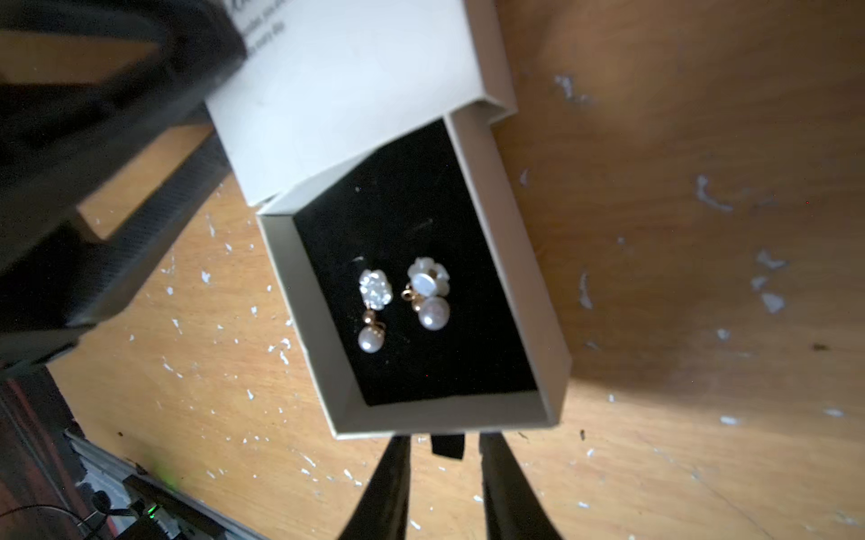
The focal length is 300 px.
Query: Give me the in-plane correction for aiming the gripper at the earrings located at [429, 292]. No need to be exact.
Result: left 0 centimetres; up 4 centimetres
Query: By how much should the gripper move forward to bring its tips level with the white box located at [346, 93]? No need to be exact.
Result: 2 centimetres
Query: From this vantage point, how far off is the earrings located at [429, 292]? No need to be exact.
Result: 10 centimetres
Query: Please check if the fingers are aligned to the white box located at [346, 93] within 4.7 centimetres. (Y/N)
Result: N
